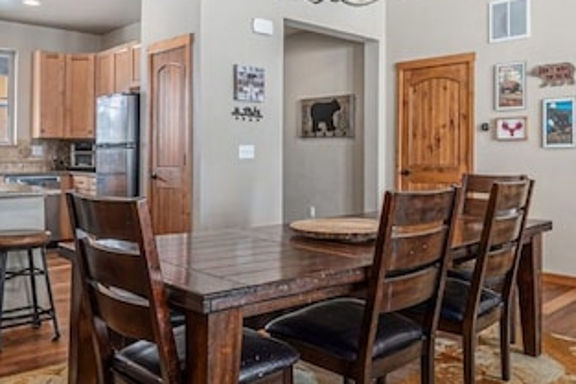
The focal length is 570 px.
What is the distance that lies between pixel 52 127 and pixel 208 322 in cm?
608

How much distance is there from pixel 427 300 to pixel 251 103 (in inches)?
116

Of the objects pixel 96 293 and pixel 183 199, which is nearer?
pixel 96 293

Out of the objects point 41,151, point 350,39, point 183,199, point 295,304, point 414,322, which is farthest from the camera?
point 41,151

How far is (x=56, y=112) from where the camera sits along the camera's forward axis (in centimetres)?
686

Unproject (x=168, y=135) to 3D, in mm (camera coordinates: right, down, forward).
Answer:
(-1024, -499, 4874)

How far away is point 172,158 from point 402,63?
2.58 metres

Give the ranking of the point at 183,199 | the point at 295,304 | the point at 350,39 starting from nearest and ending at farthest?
the point at 295,304 → the point at 183,199 → the point at 350,39

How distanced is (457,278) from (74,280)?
1727 millimetres

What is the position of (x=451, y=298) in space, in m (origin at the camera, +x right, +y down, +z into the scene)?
(0.73, 0.47, 2.53)

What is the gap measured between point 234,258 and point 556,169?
3721 mm

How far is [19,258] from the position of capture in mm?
3755

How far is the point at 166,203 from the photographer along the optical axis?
488 cm

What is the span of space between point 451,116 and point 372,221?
298cm

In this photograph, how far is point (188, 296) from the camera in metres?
1.50

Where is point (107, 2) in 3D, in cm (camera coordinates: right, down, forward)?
(-187, -198, 584)

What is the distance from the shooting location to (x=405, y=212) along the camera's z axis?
1.85 metres

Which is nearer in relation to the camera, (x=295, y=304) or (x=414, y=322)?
(x=295, y=304)

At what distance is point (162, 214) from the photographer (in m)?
4.95

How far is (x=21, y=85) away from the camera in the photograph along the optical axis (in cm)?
691

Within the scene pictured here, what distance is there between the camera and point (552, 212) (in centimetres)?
480

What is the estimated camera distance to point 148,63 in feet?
16.7

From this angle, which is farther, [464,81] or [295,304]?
[464,81]
